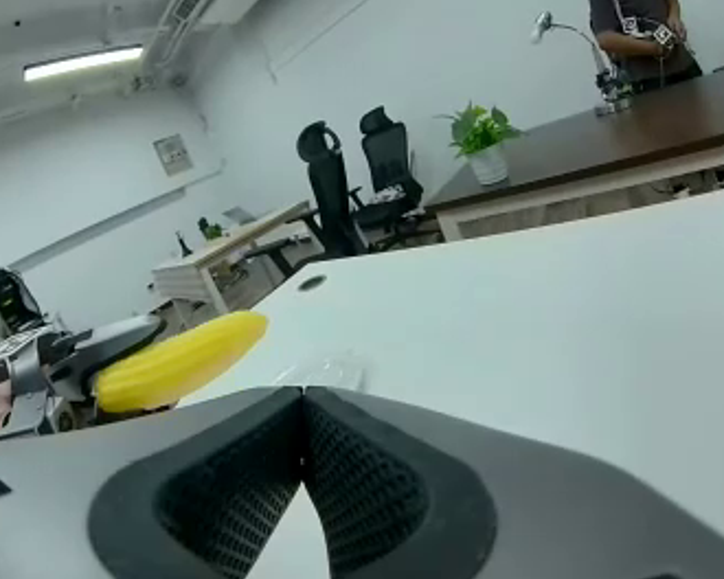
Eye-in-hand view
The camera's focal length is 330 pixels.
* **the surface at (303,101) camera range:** 3197 mm
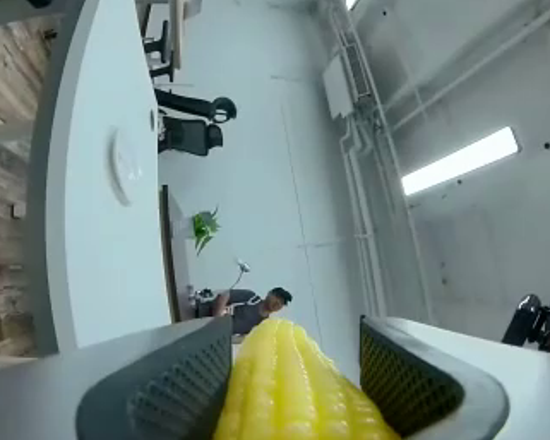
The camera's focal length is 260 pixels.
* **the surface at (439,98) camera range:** 2588 mm
